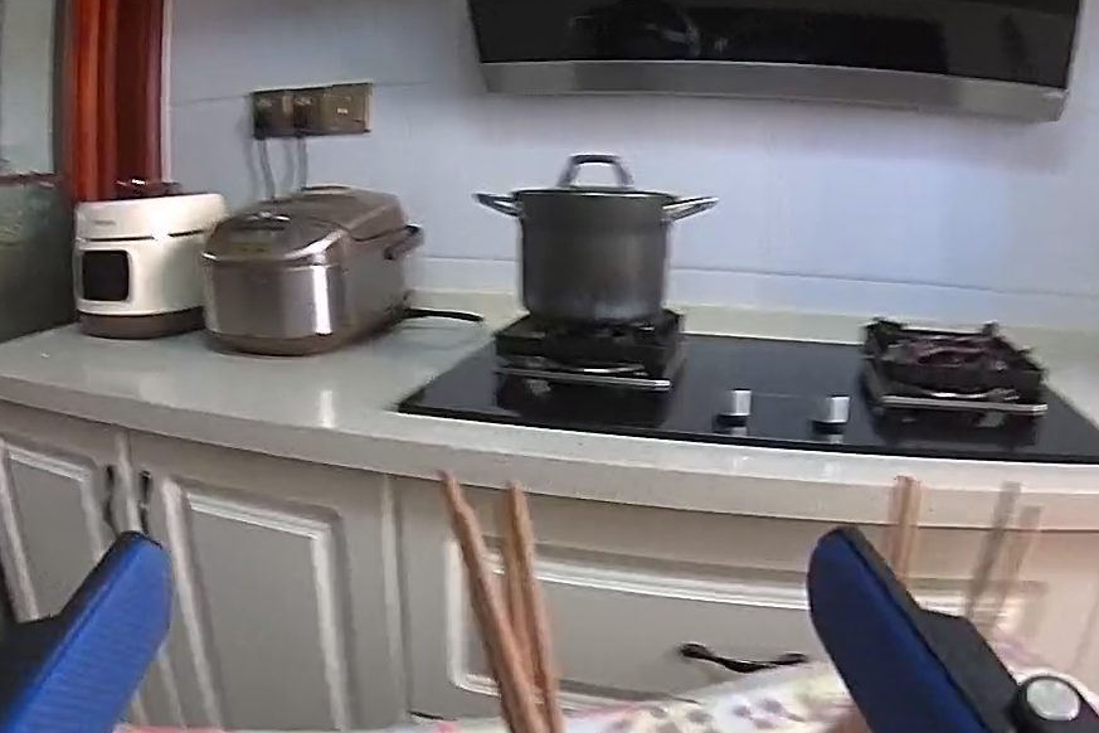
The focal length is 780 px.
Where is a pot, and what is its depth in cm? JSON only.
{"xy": [594, 246], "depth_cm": 89.0}
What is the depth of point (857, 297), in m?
1.133
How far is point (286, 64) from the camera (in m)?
1.372
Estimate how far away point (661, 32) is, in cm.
102.8
